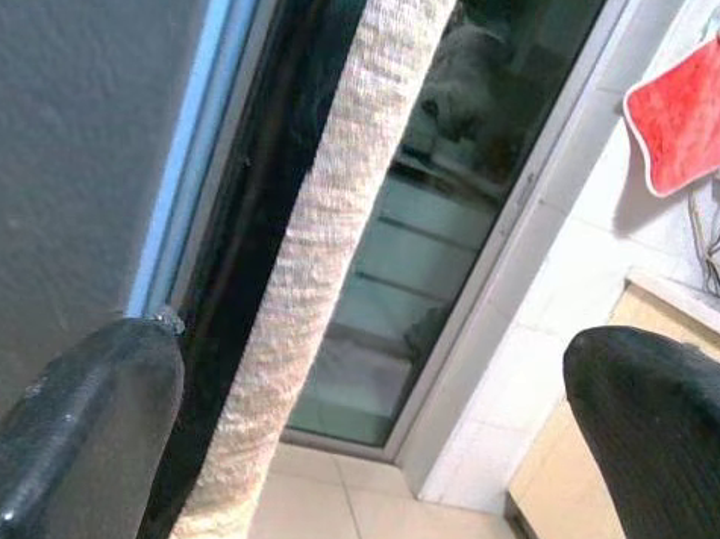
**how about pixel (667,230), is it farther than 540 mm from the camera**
yes

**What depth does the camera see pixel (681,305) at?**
1114 mm

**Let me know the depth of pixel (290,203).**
111 mm

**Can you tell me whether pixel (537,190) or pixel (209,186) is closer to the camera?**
pixel (209,186)

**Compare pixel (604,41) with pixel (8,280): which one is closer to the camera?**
pixel (8,280)

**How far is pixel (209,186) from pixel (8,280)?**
40 mm

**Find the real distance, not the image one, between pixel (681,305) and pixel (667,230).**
147 mm

